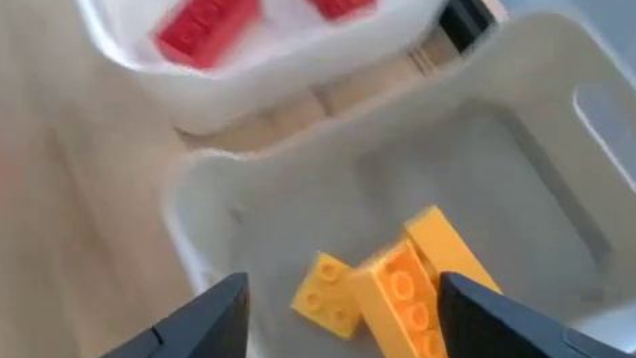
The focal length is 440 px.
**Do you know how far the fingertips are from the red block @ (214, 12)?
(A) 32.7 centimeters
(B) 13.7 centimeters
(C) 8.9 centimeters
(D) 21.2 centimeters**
(D) 21.2 centimeters

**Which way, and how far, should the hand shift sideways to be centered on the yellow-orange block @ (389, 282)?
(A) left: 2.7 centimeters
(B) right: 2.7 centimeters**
(B) right: 2.7 centimeters

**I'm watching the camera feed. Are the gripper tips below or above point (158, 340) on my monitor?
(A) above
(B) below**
(A) above

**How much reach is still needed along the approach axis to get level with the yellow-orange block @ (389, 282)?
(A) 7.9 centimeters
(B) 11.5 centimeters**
(A) 7.9 centimeters

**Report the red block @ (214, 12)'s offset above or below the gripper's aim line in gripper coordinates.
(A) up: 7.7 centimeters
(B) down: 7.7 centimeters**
(A) up: 7.7 centimeters

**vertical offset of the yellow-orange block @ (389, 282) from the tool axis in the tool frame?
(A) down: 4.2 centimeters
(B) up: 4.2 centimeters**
(A) down: 4.2 centimeters

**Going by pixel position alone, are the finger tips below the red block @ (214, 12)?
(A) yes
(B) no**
(A) yes

